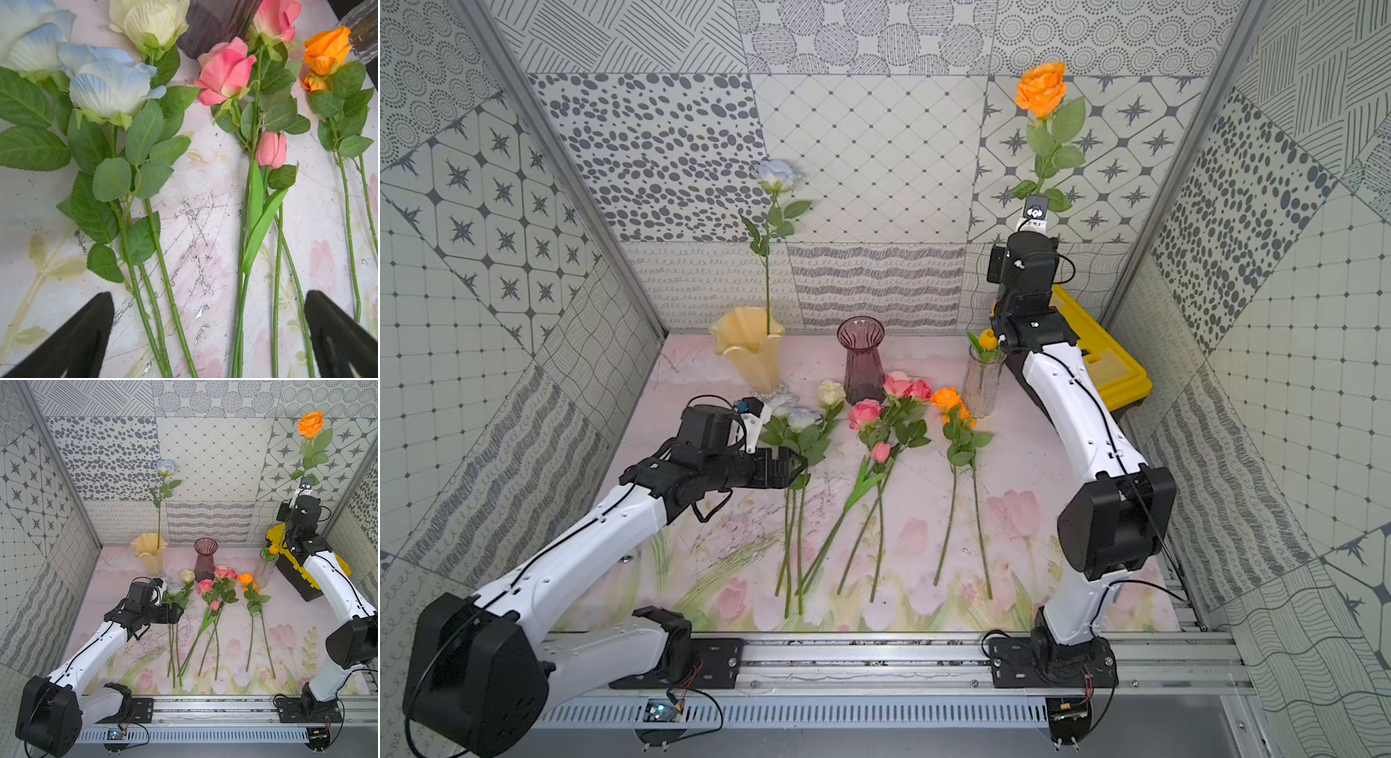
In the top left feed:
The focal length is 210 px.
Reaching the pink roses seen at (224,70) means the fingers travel 2 cm to the right, 9 cm up and 20 cm forward.
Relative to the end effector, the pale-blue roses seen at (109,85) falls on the left.
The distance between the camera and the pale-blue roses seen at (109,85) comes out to 16 cm.
